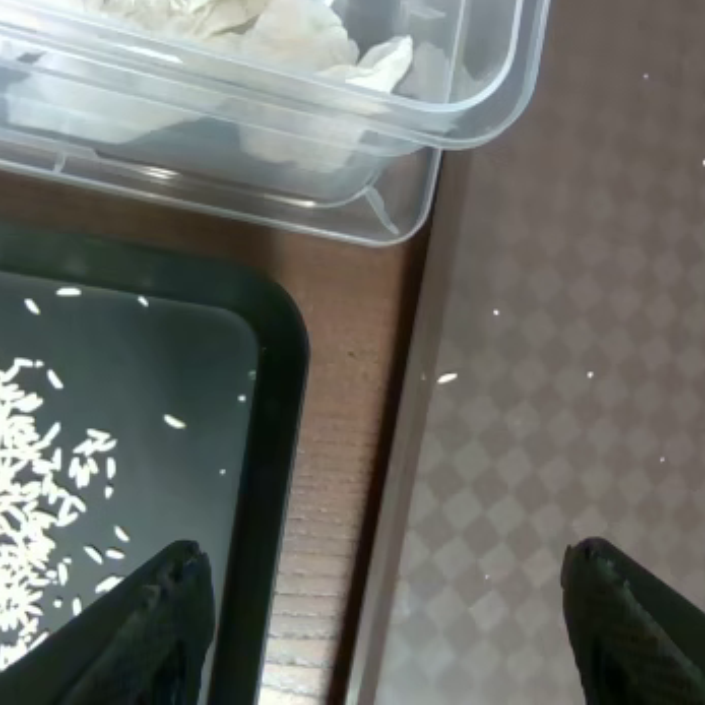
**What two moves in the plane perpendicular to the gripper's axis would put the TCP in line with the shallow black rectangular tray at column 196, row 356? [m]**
Left 0.061 meters, then down 0.028 meters

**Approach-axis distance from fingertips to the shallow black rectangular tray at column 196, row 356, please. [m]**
0.121 meters

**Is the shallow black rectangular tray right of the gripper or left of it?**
Left

